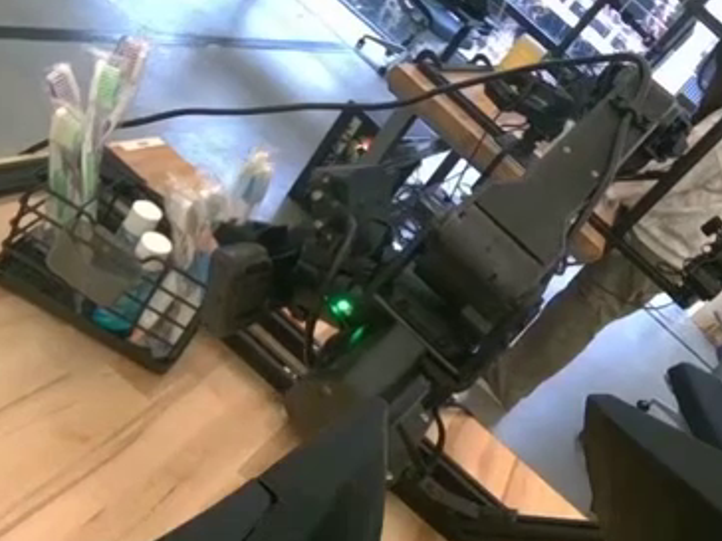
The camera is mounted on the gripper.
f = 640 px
<question>Using depth, how far is the surface at <318, 466> from the surface at <639, 294>?
a: 20.7 feet
b: 9.4 feet
c: 6.4 feet
d: 14.0 feet</question>
<answer>c</answer>
<question>Is the separation between the surface at <570, 12> and the camera under 7 feet?
a: No
b: Yes</question>
<answer>a</answer>
<question>depth of the surface at <693, 387>
a: 3.7 feet
b: 7.3 feet
c: 5.1 feet
d: 10.2 feet</question>
<answer>b</answer>
<question>Which one is farther, camera-wise: the surface at <701, 28> or the surface at <153, 64>?
a: the surface at <153, 64>
b: the surface at <701, 28></question>
<answer>b</answer>
<question>Which is further into the scene, the surface at <318, 466> or the surface at <639, 294>?
a: the surface at <639, 294>
b: the surface at <318, 466></question>
<answer>a</answer>
<question>How far is the surface at <252, 52> from me, looking through this camera?
a: 43.8 feet
b: 6.1 feet
c: 11.7 feet
d: 22.7 feet</question>
<answer>c</answer>
